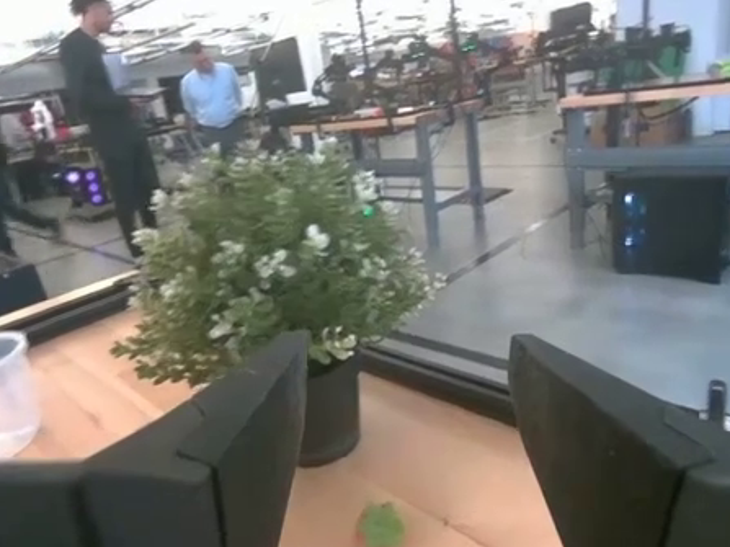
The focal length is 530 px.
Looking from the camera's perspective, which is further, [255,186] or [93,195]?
[93,195]

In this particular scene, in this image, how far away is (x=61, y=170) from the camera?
415.6 centimetres

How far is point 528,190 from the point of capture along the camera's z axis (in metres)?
3.301

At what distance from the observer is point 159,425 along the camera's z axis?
67mm

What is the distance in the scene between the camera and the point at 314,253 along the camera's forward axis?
0.294 meters

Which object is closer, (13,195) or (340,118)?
(340,118)

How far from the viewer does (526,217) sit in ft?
10.699

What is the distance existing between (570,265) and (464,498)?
108.82 inches

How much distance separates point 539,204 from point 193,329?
10.309 feet

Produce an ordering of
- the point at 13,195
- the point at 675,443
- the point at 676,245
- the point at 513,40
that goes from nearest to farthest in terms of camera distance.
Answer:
the point at 675,443 < the point at 676,245 < the point at 513,40 < the point at 13,195

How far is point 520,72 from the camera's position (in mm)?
3284

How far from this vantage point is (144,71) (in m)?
3.154

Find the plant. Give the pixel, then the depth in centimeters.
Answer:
(270,255), 29.8 centimeters

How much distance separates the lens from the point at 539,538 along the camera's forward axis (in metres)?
0.292

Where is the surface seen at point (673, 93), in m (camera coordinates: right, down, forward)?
(1.493, -0.869, 2.573)

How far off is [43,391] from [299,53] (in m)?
3.139

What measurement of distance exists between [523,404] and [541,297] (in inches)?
101.01

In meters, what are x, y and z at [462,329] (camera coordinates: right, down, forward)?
(0.434, 0.246, 2.360)
